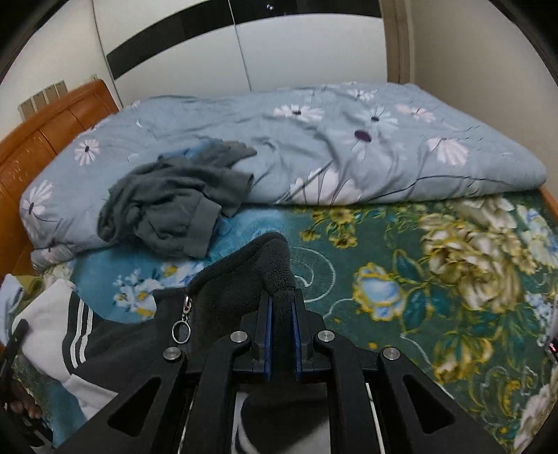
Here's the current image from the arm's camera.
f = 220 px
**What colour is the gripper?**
The gripper is black.

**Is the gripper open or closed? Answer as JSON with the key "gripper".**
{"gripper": "closed"}

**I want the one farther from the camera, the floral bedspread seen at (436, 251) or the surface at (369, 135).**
The surface at (369, 135).

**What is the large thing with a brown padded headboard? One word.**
Bed

